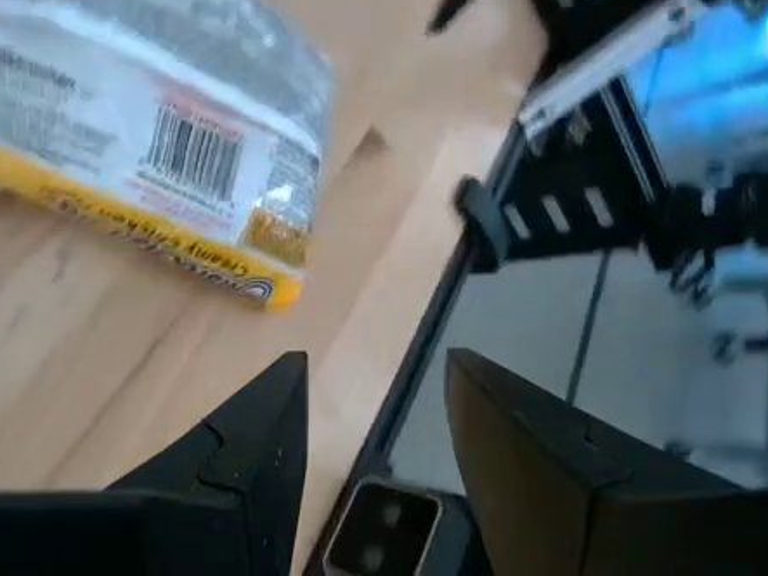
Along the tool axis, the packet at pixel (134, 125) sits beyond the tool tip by 72 mm.
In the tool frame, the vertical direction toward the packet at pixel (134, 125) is up.
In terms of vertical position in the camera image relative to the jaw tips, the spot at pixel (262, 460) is further down.
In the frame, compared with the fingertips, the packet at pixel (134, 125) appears higher.
